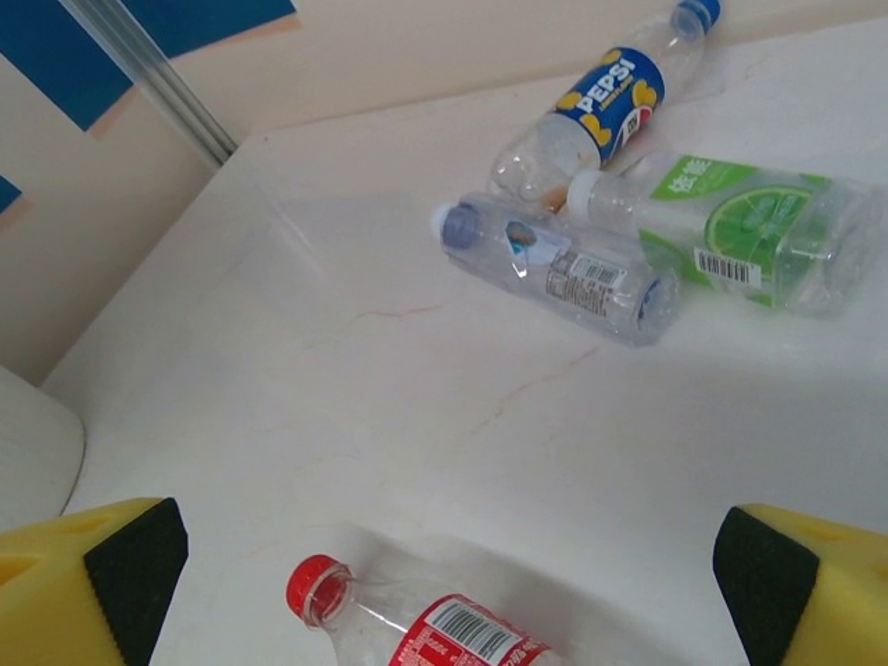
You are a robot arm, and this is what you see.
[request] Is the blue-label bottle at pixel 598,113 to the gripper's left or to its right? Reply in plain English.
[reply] From the hand's current position, the blue-label bottle at pixel 598,113 is to the right.
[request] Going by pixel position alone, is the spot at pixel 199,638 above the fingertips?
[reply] Nope.
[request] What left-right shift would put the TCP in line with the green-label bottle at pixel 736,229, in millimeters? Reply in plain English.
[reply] Centering the tool tip on the green-label bottle at pixel 736,229 calls for a sideways translation of 139 mm right.
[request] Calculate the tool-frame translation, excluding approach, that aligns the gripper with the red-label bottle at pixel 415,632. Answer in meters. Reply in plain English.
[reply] The alignment correction needed for the red-label bottle at pixel 415,632 in the gripper frame is 0.012 m left and 0.124 m down.
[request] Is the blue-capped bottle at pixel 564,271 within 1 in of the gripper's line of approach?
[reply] Nope
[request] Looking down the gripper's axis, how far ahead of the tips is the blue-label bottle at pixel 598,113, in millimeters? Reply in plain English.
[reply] To be level with the blue-label bottle at pixel 598,113, the gripper must still advance 329 mm.
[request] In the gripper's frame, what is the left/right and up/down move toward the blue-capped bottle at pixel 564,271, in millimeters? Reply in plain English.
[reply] The in-plane displacement from the gripper axis to the blue-capped bottle at pixel 564,271 amounts to 64 mm right and 32 mm down.
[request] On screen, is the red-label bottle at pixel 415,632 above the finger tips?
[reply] Nope.
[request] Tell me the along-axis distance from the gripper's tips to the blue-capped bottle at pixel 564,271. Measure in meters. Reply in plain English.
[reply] The remaining forward travel before the fingers are even with the blue-capped bottle at pixel 564,271 is 0.214 m.
